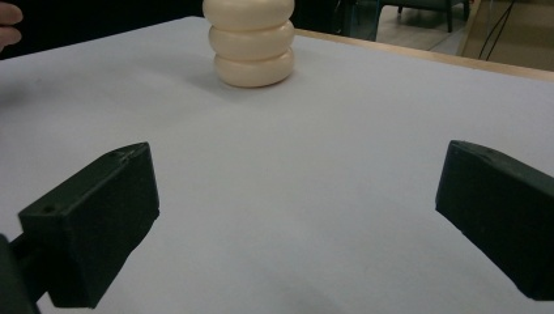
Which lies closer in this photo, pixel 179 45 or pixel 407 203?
pixel 407 203

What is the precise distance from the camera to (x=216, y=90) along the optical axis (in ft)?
1.12

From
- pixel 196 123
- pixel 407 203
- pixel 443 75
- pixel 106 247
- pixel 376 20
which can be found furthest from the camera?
pixel 376 20

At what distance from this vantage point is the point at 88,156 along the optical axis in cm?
24.8

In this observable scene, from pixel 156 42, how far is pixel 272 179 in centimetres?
44.2

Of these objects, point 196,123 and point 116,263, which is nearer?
point 116,263

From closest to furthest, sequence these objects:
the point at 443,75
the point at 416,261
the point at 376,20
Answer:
1. the point at 416,261
2. the point at 443,75
3. the point at 376,20

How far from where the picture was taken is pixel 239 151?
243 millimetres

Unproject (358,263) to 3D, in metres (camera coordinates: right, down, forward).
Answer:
(0.045, 0.059, 0.155)

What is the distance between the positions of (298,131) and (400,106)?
11.3 cm

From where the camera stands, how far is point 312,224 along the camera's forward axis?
0.585 ft

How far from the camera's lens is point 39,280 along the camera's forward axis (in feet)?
0.18

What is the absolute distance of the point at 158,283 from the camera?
15.3 cm

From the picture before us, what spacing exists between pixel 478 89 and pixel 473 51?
130.4 cm

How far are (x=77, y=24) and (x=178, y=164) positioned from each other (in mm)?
638

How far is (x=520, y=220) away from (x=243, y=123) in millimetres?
237

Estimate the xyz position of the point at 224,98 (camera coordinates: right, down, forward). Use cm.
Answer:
(-6.0, -6.6, 32.4)

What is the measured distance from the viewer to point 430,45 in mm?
2542

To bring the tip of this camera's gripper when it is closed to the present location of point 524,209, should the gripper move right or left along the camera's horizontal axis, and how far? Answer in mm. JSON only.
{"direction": "right", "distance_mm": 46}

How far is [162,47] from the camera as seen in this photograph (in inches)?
19.47

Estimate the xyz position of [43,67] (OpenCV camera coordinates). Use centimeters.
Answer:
(-36.2, -13.9, 43.9)

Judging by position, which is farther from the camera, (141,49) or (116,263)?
(141,49)

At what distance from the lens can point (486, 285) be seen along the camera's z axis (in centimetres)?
14.1

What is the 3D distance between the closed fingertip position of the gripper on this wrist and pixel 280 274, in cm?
7.0

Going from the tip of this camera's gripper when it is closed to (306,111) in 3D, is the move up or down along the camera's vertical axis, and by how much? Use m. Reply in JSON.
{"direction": "up", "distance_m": 0.052}

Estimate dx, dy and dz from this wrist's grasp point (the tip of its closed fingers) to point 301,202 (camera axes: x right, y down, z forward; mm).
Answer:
(8, 24, 81)

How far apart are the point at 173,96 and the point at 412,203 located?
0.911 feet
